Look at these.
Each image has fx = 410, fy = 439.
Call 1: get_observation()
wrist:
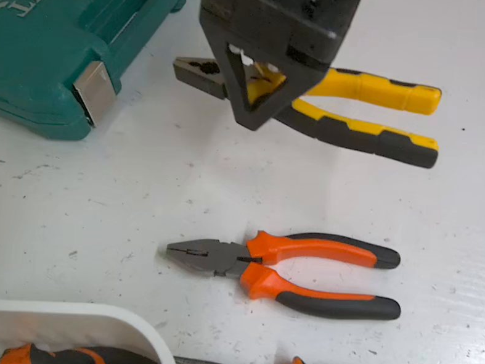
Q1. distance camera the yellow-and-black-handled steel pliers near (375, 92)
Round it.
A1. 24cm

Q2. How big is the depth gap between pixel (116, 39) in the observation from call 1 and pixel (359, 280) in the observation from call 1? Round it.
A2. 8cm

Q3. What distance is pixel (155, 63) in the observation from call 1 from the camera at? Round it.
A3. 40cm

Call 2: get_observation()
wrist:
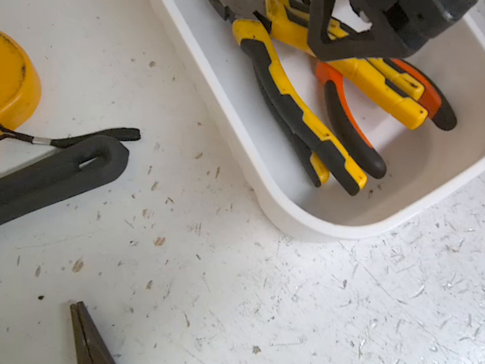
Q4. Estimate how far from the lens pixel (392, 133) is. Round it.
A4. 28cm

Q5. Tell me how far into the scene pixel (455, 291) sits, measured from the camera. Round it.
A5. 25cm

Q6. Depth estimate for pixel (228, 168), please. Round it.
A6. 26cm

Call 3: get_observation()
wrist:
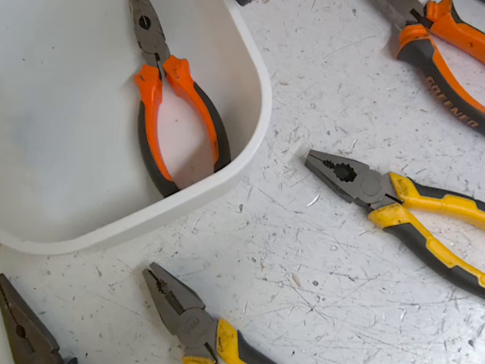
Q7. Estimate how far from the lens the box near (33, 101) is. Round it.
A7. 30cm

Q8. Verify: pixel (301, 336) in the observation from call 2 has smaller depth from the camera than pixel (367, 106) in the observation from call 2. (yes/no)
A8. yes

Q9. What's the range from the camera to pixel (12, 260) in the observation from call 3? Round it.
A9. 27cm

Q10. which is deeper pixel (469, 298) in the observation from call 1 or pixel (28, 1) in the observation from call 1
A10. pixel (28, 1) in the observation from call 1

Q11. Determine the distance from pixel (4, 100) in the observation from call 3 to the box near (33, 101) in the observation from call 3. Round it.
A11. 2cm

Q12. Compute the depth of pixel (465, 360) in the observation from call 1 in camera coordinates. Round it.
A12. 25cm

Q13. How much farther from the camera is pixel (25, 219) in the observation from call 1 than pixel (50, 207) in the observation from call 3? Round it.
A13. 5cm

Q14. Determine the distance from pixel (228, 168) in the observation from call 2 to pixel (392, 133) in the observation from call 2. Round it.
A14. 12cm

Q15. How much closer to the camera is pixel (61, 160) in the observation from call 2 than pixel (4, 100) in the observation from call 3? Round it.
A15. 6cm

